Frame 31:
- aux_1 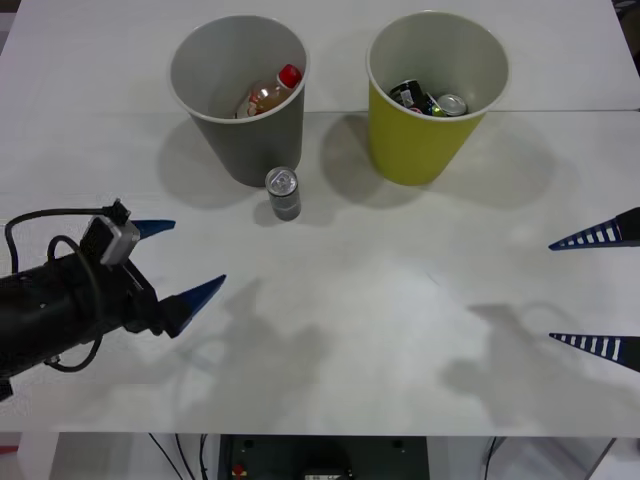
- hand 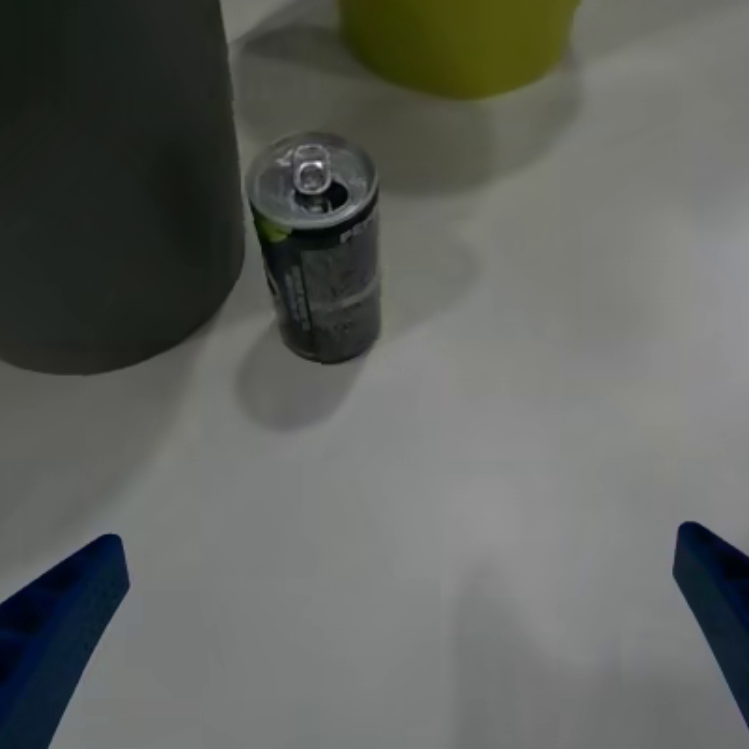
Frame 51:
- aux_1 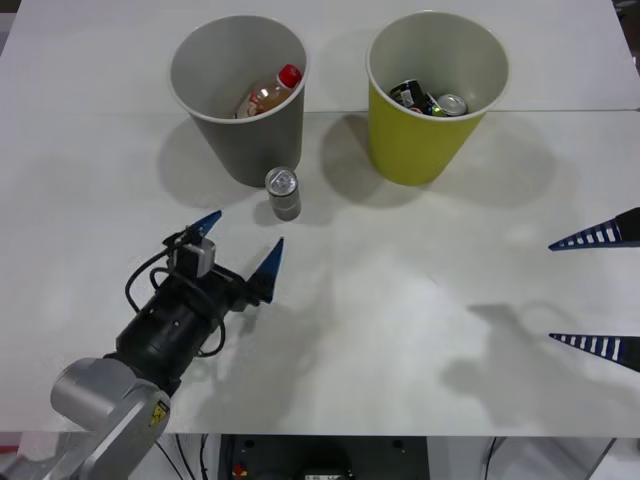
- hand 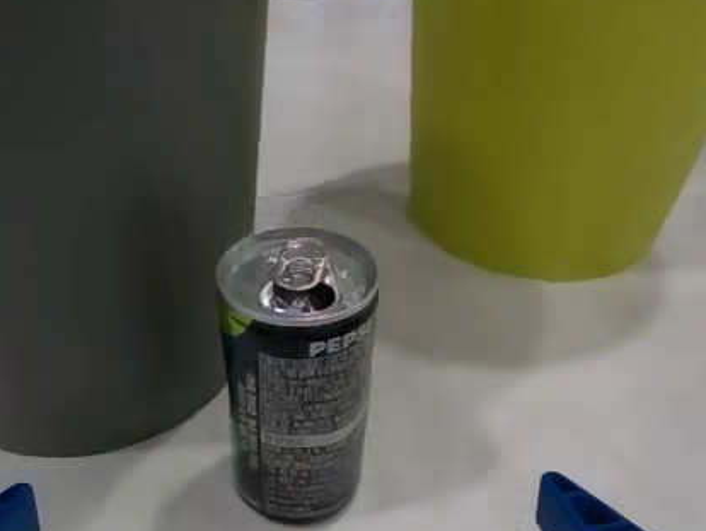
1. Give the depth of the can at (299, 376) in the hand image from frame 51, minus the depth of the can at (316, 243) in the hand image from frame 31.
-3.0 inches
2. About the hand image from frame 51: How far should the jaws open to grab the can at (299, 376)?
1.9 inches
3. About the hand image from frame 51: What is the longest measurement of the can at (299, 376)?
4.4 inches
